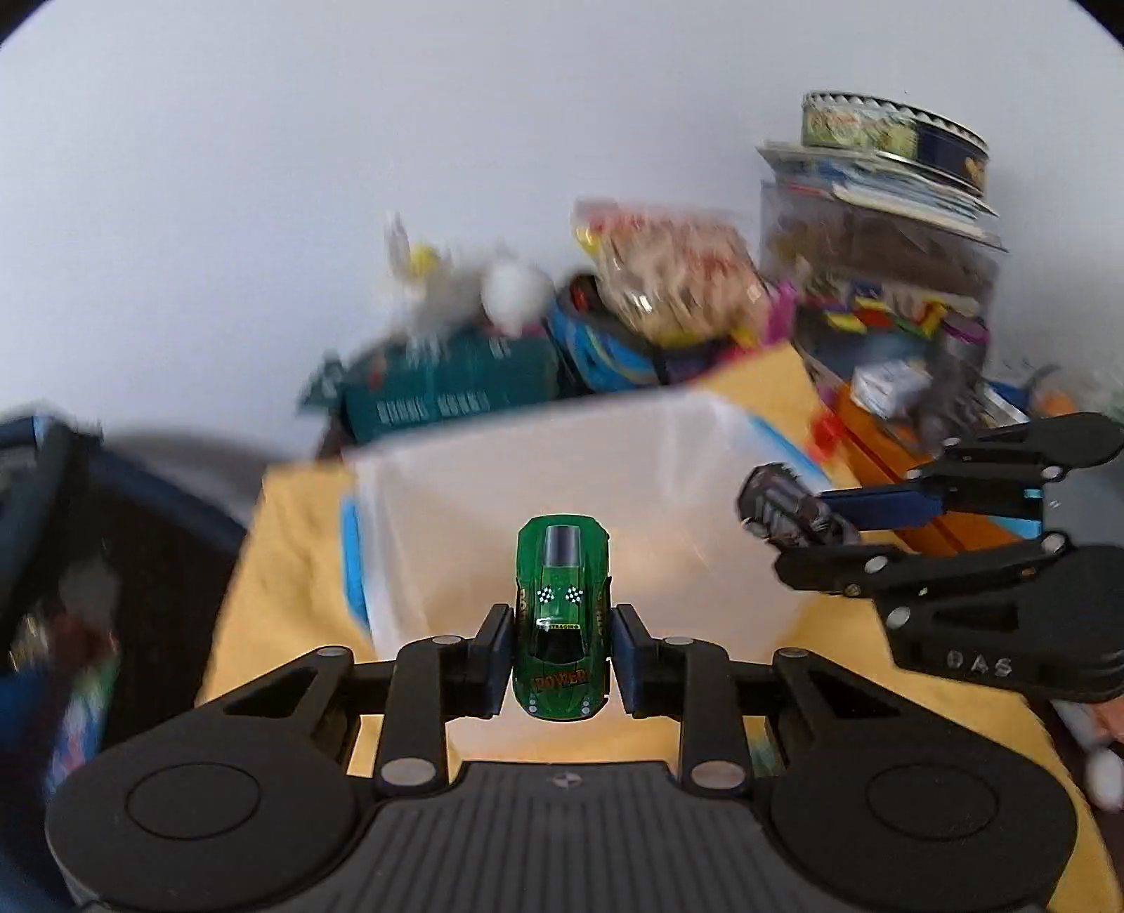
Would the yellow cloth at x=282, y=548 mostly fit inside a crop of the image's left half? yes
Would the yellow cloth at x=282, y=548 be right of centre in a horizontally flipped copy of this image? yes
